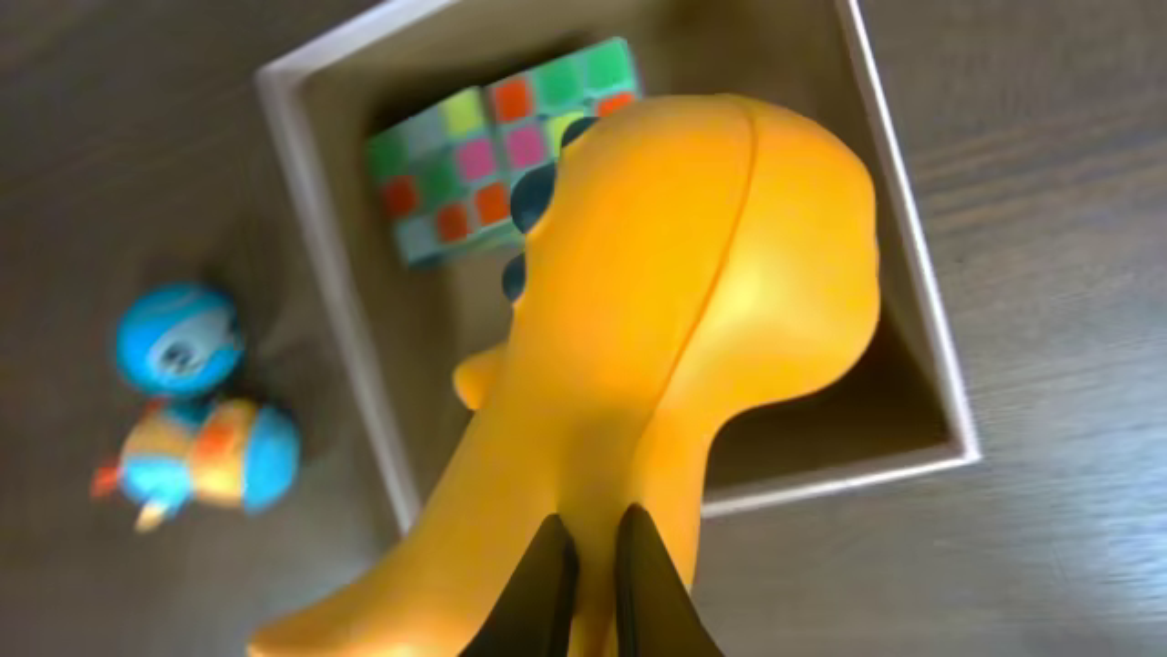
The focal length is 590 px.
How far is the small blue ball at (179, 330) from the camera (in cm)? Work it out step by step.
Real size ≈ 6.1 cm
Endpoints: (179, 283), (179, 395)
Size in the image = 395 - 283 = 112 px
Depth = focal length * real size / size in the image = 590 * 6.1 / 112 = 32.1 cm
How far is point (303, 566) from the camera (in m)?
0.365
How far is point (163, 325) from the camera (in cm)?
30.8
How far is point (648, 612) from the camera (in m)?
0.063
